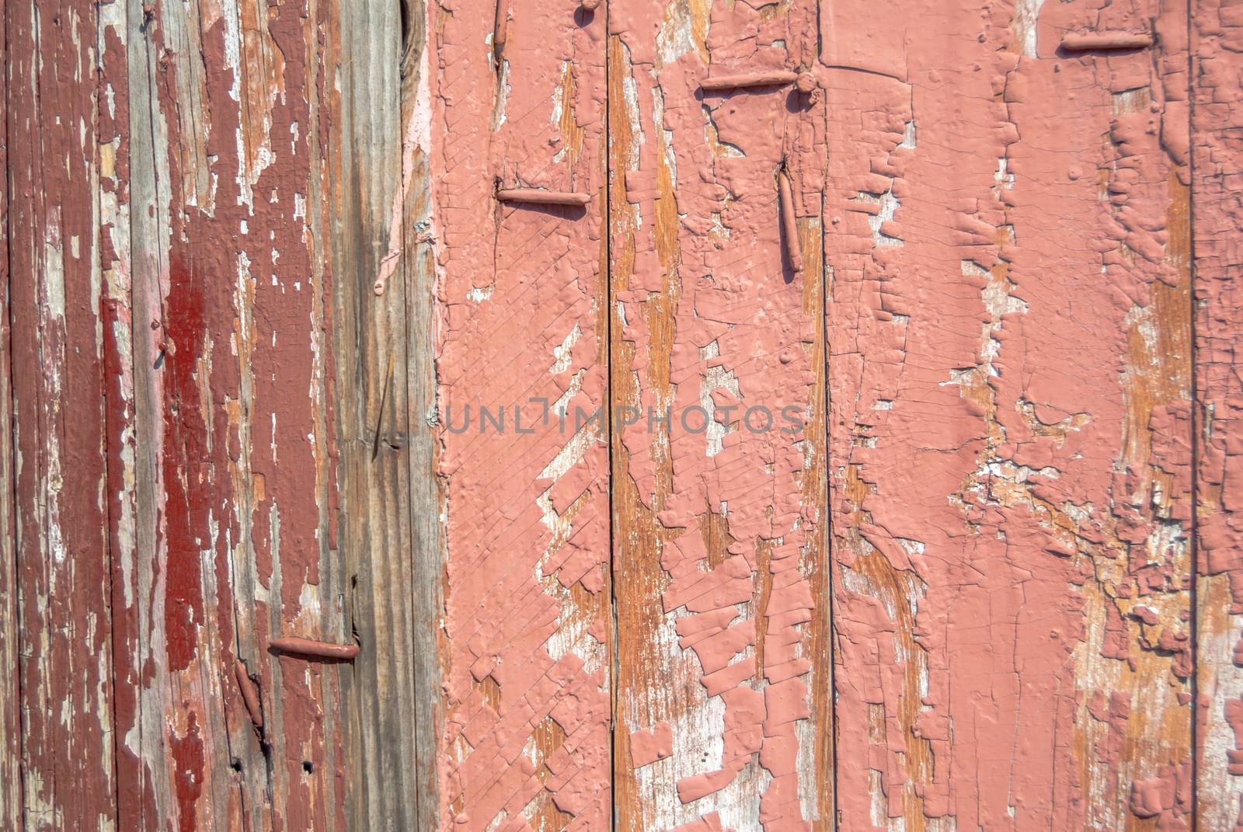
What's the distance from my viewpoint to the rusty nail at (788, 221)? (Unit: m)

Close to 0.278 meters.

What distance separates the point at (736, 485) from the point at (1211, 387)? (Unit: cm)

Around 15.7 centimeters.

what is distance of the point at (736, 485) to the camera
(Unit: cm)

Around 28.4 centimeters.

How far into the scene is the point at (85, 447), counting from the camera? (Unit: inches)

Depth: 11.7 inches.

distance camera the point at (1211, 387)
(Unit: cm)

It's roughly 27.0 centimeters from the lens.

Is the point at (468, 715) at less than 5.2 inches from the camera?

Nope.

